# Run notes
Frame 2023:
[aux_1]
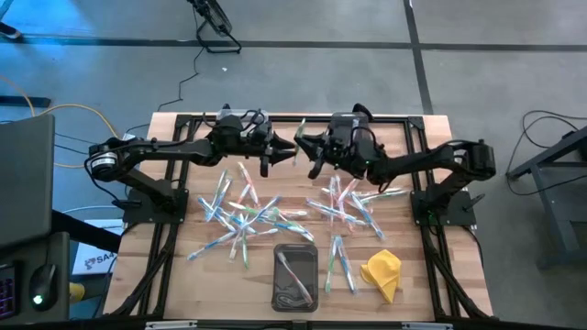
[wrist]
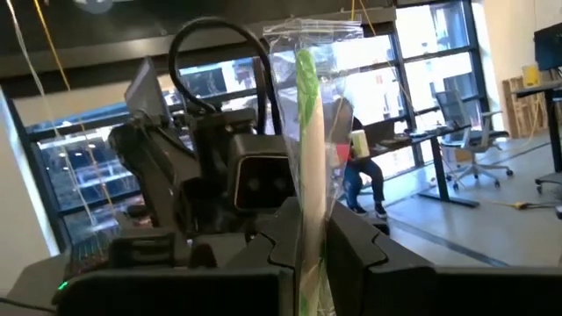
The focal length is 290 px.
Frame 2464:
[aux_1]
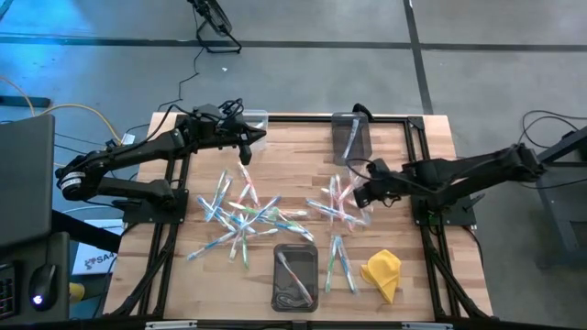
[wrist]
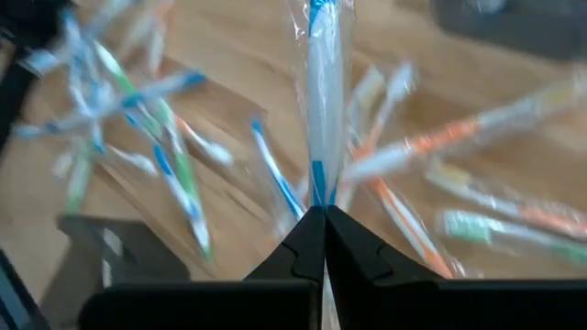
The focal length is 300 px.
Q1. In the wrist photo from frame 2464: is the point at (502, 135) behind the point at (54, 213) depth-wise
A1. No

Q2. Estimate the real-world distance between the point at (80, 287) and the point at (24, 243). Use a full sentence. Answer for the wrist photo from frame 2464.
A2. The distance of the point at (80, 287) from the point at (24, 243) is about 0.20 meters.

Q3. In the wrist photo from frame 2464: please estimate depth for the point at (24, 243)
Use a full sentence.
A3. The z-distance from the camera to the point at (24, 243) is 0.46 meters.

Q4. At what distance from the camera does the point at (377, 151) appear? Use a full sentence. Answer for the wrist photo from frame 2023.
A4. Looking through the camera, the point at (377, 151) is about 2.44 meters away.

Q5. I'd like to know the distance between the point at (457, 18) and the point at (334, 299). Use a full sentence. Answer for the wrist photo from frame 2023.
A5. A string stretched from the point at (457, 18) to the point at (334, 299) would measure 5.49 meters.

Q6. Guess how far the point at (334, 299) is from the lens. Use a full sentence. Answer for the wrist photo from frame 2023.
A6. The point at (334, 299) lies at roughly 0.08 meters from the camera.

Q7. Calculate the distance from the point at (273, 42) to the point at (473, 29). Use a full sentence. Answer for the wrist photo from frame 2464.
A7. Measured in 3D, the distance from the point at (273, 42) to the point at (473, 29) is 0.19 meters.

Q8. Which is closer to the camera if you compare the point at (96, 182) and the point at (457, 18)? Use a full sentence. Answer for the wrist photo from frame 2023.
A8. Of the point at (96, 182) and the point at (457, 18), the shallower in depth is the point at (96, 182).

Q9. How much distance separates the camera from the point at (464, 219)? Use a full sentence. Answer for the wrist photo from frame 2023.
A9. The depth of the point at (464, 219) is 2.54 meters.

